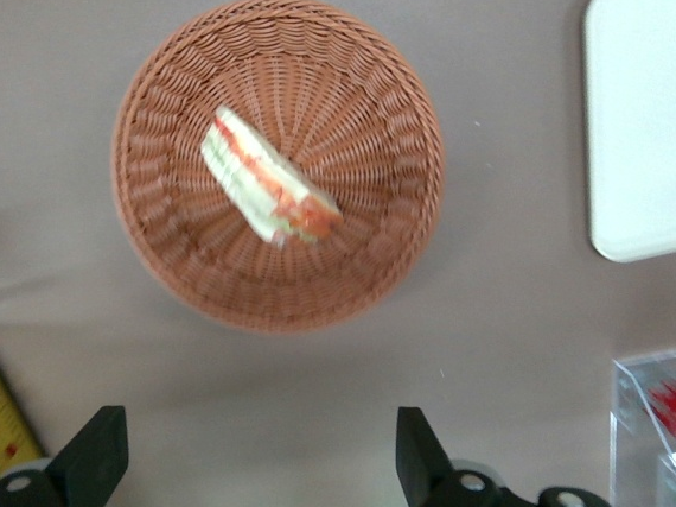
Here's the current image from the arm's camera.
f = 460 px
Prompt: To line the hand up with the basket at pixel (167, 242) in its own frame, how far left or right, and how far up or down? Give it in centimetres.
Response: 11.4 left, 2.7 up

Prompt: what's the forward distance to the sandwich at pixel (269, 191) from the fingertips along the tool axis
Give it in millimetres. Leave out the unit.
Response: 201

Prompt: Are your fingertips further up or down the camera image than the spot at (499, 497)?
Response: up

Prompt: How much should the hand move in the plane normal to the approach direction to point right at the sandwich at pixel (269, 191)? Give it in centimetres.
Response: 0.9 left, 7.7 up

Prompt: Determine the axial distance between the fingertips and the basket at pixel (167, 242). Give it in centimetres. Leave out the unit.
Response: 29.0

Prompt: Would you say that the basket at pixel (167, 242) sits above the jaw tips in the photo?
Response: yes

